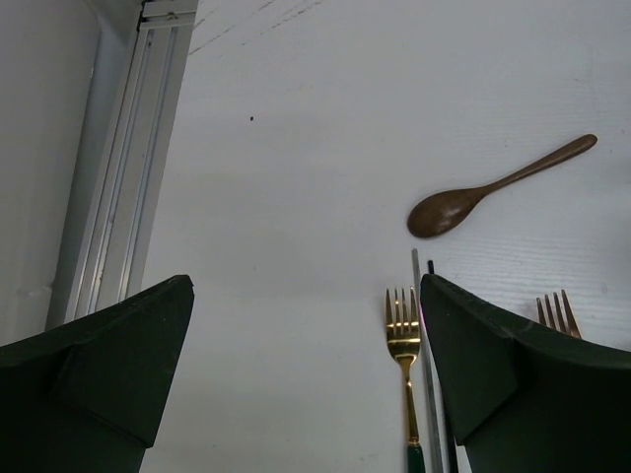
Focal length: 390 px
> Is the gripper currently to the right of the gold fork seen at 404,329, so that it must move left?
[A] Yes
[B] No
[B] No
> How far the fingers are from the brown wooden spoon seen at 437,214?
[A] 338 mm
[B] 185 mm
[B] 185 mm
> What forward distance along the gripper's pointing direction separates the fingertips from the gold fork seen at 404,329?
[A] 28 mm
[B] 49 mm
[B] 49 mm
